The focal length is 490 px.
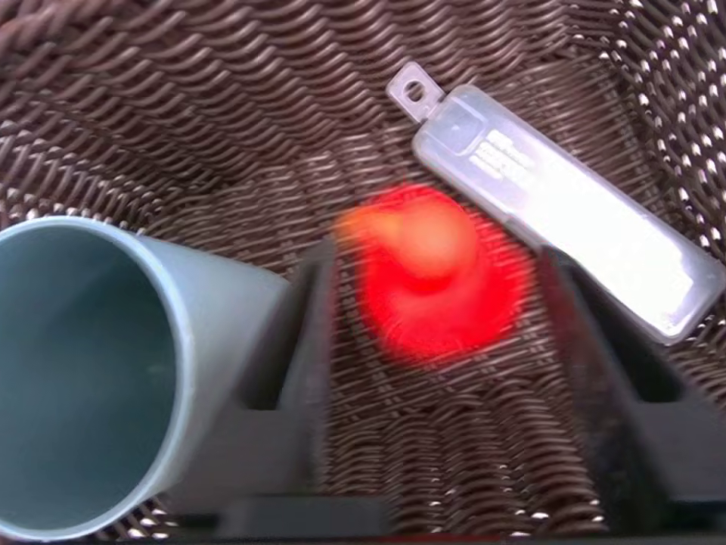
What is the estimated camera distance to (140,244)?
113 mm

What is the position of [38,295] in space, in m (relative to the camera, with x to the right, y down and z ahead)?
(-0.089, 0.006, 0.140)

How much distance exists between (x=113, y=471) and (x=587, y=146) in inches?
7.99

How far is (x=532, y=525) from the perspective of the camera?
0.12 metres

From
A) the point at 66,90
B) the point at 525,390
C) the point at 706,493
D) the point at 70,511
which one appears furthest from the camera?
the point at 525,390

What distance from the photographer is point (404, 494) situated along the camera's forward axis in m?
0.16

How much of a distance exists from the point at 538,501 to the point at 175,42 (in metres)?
0.18

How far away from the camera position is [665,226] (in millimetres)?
175

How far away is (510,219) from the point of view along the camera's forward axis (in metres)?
0.19

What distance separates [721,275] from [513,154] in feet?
0.29

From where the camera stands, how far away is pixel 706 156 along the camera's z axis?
16.9 centimetres

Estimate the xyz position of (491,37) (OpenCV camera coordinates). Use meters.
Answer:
(0.050, -0.092, 0.187)

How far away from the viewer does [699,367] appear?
164 millimetres

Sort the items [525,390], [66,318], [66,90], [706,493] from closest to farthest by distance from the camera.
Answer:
[706,493] → [66,318] → [66,90] → [525,390]

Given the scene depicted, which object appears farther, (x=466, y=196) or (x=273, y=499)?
(x=466, y=196)

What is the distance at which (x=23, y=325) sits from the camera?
0.14 m

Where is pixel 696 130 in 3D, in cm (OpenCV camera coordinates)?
(12.3, -5.2, 17.0)

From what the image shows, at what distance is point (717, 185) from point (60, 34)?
8.82 inches

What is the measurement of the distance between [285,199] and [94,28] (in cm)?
9.7

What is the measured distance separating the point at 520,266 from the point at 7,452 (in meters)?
0.17

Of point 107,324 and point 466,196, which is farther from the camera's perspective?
point 466,196

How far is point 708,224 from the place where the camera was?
0.17m
